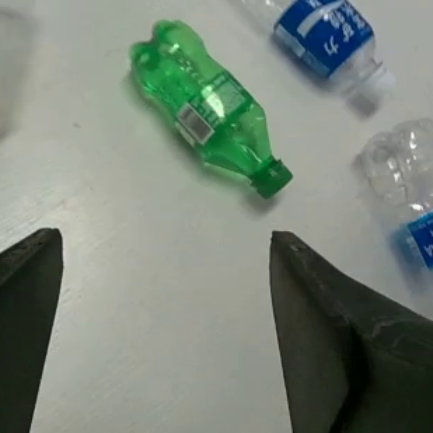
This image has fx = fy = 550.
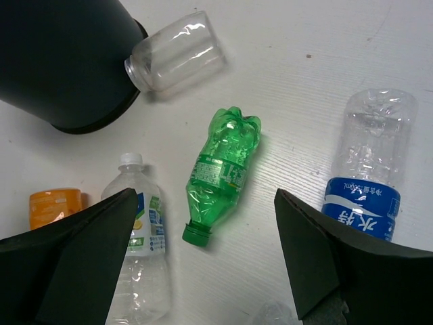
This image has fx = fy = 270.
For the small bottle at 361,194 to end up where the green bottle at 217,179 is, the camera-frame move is 12.7 centimeters left, 1.1 centimeters up and 5.1 centimeters forward.
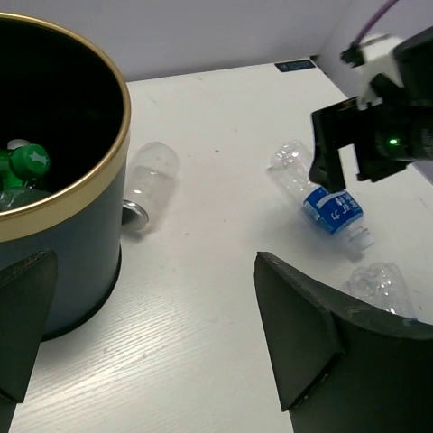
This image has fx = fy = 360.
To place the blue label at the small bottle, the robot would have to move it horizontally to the left in the image.
